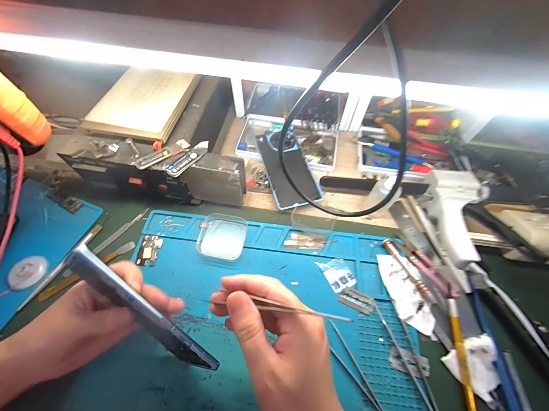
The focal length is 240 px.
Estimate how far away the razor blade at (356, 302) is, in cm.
30.7
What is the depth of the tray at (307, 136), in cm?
44.2
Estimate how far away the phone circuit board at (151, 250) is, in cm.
33.6
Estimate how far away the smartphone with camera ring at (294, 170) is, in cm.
40.6
